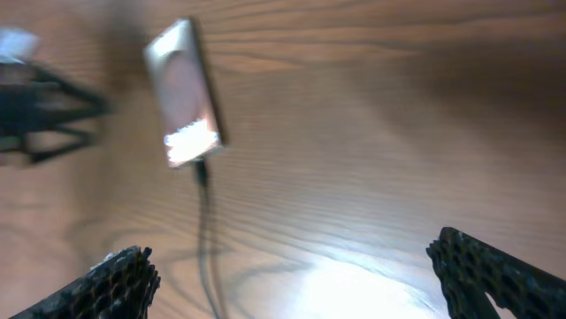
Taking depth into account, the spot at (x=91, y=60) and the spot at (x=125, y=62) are 0.08 m apart.
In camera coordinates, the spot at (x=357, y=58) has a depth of 0.24 m.
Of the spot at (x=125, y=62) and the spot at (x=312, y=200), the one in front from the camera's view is the spot at (x=312, y=200).
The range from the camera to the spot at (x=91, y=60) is 0.42 m.
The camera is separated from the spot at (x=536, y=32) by 0.19 m.
